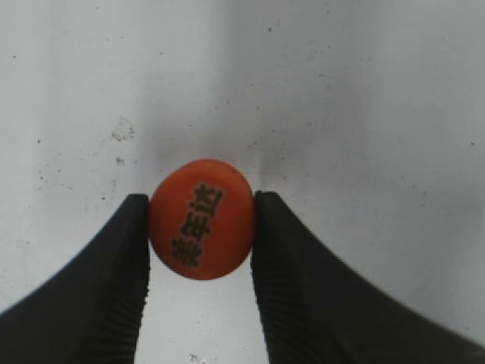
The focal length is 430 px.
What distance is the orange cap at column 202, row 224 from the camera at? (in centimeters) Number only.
10.4
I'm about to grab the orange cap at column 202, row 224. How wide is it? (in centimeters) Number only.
2.7
